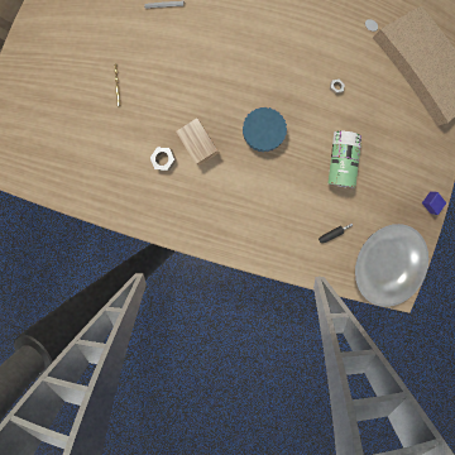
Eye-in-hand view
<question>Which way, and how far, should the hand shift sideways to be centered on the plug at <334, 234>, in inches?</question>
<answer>right by 4.2 in</answer>
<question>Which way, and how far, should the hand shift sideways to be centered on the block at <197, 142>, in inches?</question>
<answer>left by 2.0 in</answer>
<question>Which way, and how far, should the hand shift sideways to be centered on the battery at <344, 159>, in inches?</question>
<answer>right by 4.3 in</answer>
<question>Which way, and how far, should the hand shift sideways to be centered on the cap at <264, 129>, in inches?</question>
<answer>right by 0.9 in</answer>
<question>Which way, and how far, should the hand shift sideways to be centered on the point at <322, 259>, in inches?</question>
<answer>right by 3.8 in</answer>
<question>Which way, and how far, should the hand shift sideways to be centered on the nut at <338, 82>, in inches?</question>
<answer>right by 4.4 in</answer>
